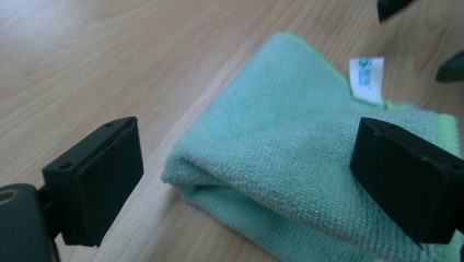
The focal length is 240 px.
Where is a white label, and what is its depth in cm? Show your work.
Location: (367, 79)
Opposite edges: (350, 80), (382, 80)
Size in the image = 382 - 350 = 32 px
Real size ≈ 2.1 cm
Distance from the camera = focal length × real size / size in the image = 240 × 2.1 / 32 = 15.8 cm
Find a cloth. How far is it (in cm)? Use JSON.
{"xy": [296, 147], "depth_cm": 10.0}
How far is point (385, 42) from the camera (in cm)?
20.7
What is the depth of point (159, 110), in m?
0.159
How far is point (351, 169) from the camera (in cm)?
9.3
